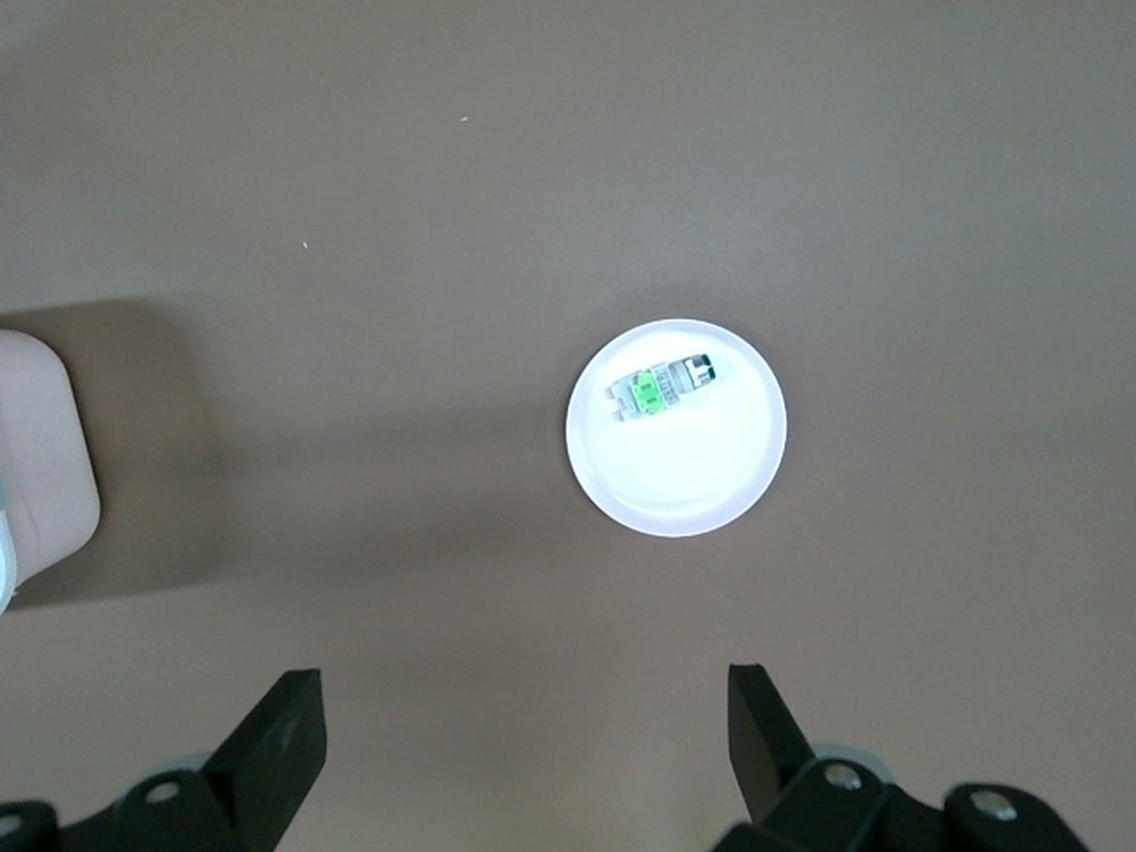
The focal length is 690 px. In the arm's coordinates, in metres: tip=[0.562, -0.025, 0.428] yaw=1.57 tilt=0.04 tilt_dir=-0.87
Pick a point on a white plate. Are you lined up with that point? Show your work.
White plate: at (680, 471)
Going straight down, the gripper lands at: (568, 430)
Gap right in the image ≈ 0.097 m
Gap up in the image ≈ -0.038 m
Image right, in the arm's axes = (cos(yaw), sin(yaw)) = (cos(1.57), sin(1.57)) = (0.001, 1.000)
Image up, in the arm's axes = (-sin(yaw), cos(yaw)) = (-1.000, 0.001)
Move = gap right × image right + gap up × image up = 0.097 × (0.001, 1.000) + (-0.038) × (-1.000, 0.001) = (0.038, 0.097) m
Goal = tip + move = (0.562, -0.025) + (0.038, 0.097) = (0.600, 0.072) m
Length of the move = √(0.038² + 0.097²) = 0.104 m
Lined up (within 0.02 m)? 0.104 ≥ 0.02, so no
